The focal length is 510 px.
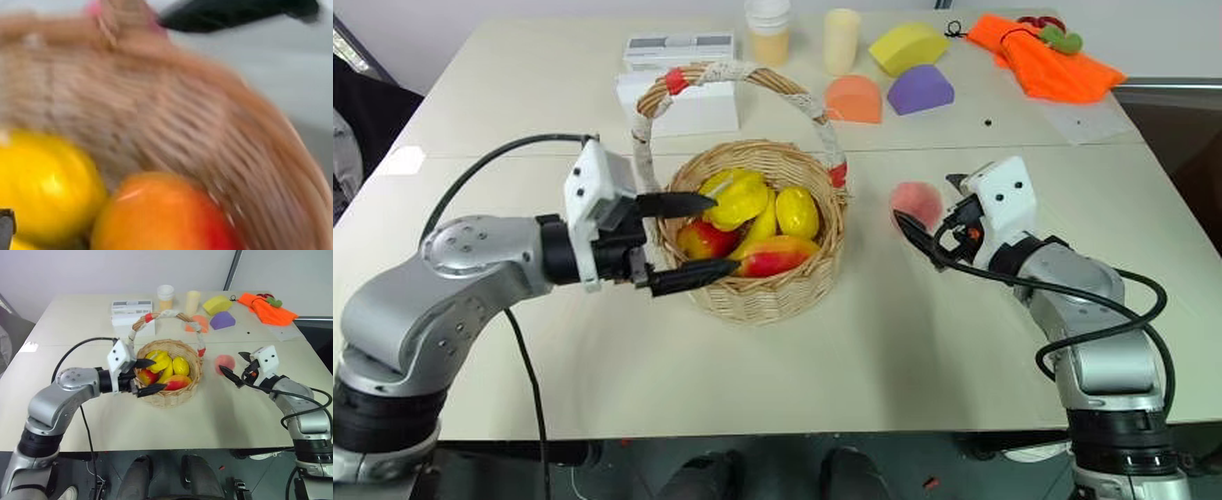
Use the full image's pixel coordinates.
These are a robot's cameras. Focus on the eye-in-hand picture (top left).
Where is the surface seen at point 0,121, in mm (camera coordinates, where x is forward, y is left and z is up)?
(243, 79, 2)

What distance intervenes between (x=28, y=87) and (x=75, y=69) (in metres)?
0.025

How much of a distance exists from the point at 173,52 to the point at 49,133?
77 mm

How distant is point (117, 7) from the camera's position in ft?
0.690

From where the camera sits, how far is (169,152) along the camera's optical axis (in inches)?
9.28

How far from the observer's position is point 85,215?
225mm

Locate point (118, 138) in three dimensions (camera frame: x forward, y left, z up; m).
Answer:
(0.250, 0.024, -0.007)

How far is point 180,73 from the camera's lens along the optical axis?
220 mm

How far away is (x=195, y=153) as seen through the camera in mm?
226

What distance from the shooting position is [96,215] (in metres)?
0.229

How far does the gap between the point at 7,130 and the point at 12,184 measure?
33 mm

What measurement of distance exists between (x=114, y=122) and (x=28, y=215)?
0.061 meters

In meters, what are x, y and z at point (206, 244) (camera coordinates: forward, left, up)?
(0.184, -0.015, -0.043)

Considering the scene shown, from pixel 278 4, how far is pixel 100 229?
0.150 metres

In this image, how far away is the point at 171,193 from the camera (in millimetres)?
200

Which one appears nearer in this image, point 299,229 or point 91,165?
point 299,229

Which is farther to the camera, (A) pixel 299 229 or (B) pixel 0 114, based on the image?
(B) pixel 0 114

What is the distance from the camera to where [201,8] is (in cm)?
27.4

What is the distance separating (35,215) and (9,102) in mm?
57

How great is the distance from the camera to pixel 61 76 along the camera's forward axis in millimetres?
236
